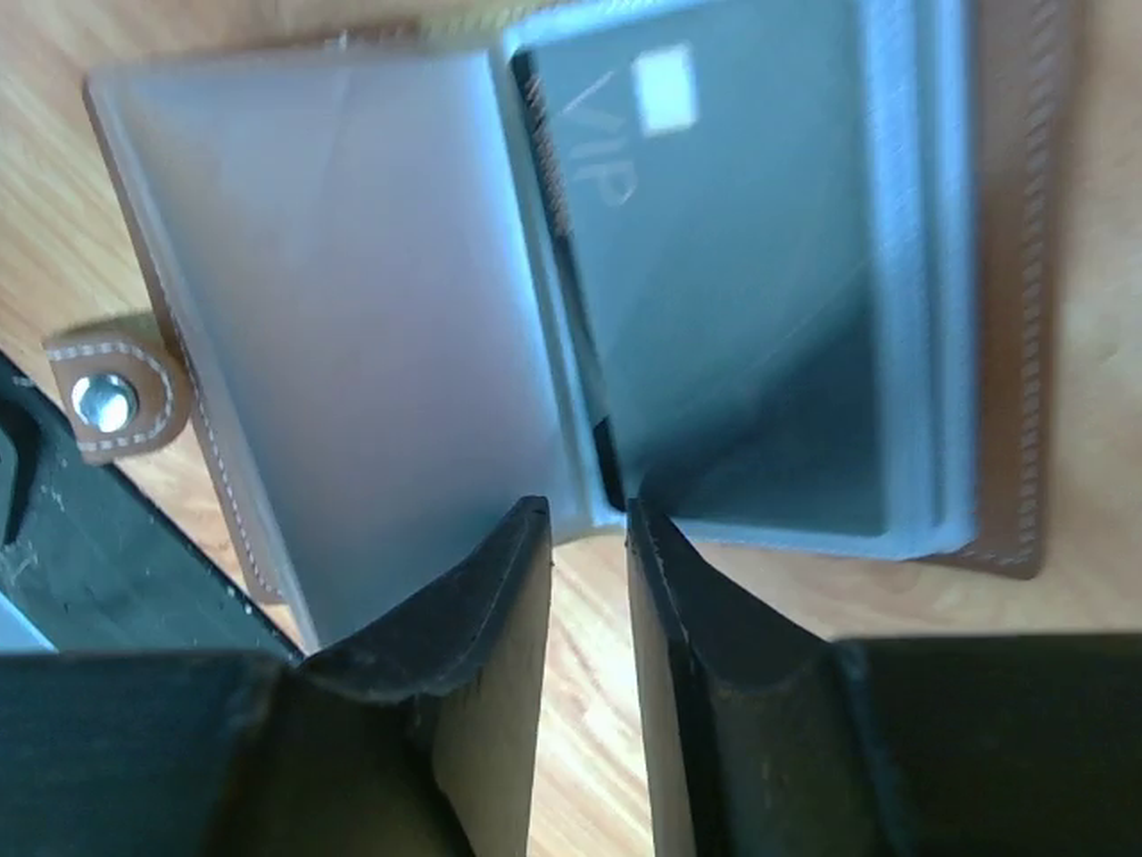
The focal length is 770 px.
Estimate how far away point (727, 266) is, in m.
0.119
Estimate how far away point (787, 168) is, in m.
0.109
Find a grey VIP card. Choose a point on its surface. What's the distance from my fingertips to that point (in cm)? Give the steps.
Where the fingertips would meet: at (564, 517), depth ≈ 14.9 cm
Grey VIP card: at (695, 106), depth ≈ 11.1 cm
Ahead = object depth - fingertip depth = 11.1 - 14.9 = -3.8 cm
Right of the fingertips ≈ 2.0 cm
Down from the fingertips ≈ -6.4 cm
Straight-line distance = √(ahead² + right² + down²) = √((-3.8)² + 2.0² + (-6.4)²) = 7.7 cm
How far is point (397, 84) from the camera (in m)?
0.124
